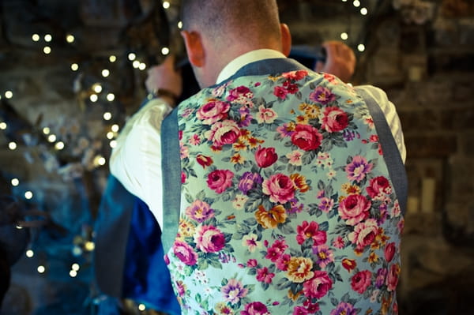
- What's the range from the camera to the shirt collar at pixel x=246, y=61? Roughly is fine. Reply in plain English.
- The depth is 5 feet.
